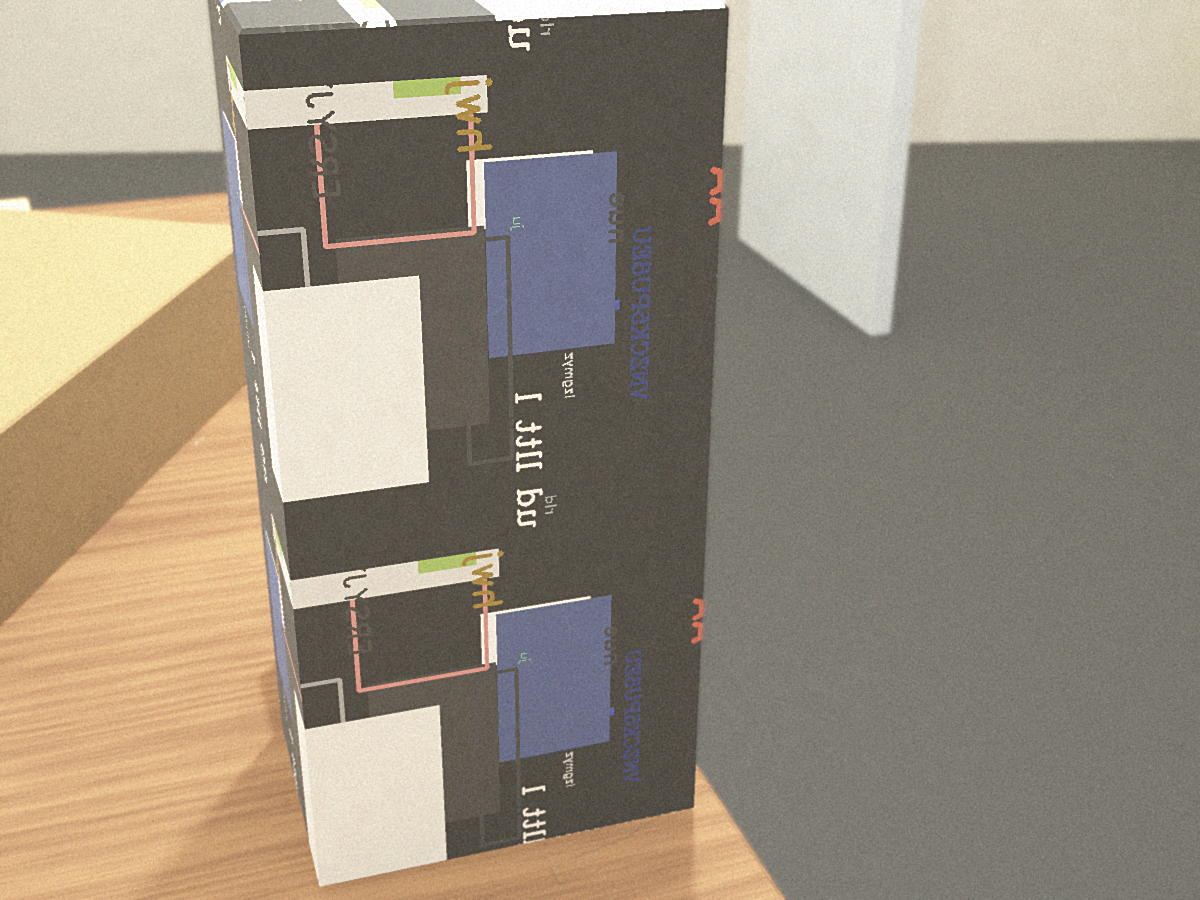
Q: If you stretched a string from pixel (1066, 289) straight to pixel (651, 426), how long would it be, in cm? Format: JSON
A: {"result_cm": 237.8}
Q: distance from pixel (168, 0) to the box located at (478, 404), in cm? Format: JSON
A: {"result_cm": 307.0}
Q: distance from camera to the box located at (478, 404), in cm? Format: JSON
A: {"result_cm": 28.5}
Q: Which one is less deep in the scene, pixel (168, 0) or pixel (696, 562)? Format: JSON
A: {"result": "pixel (696, 562)"}
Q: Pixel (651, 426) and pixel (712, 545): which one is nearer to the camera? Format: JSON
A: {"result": "pixel (651, 426)"}
